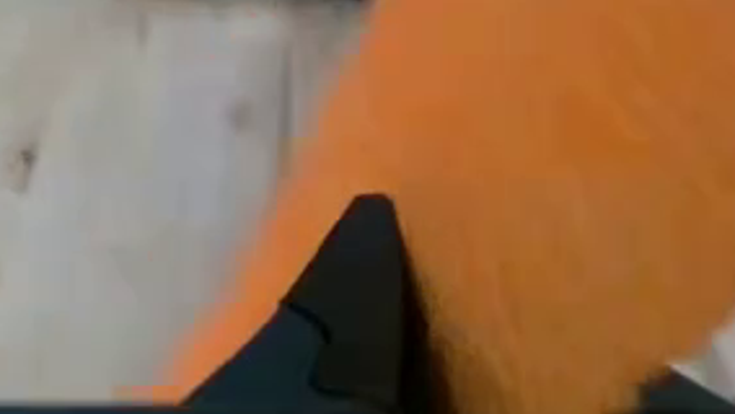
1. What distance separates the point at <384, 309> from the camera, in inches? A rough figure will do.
About 3 inches
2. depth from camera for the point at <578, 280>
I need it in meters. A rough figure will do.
About 0.08 meters
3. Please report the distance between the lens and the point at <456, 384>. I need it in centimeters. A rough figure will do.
About 8 centimeters
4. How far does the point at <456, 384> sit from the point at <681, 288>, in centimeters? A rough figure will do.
About 2 centimeters
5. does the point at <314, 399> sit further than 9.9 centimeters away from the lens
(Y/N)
N
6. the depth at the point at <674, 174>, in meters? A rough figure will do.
About 0.07 meters
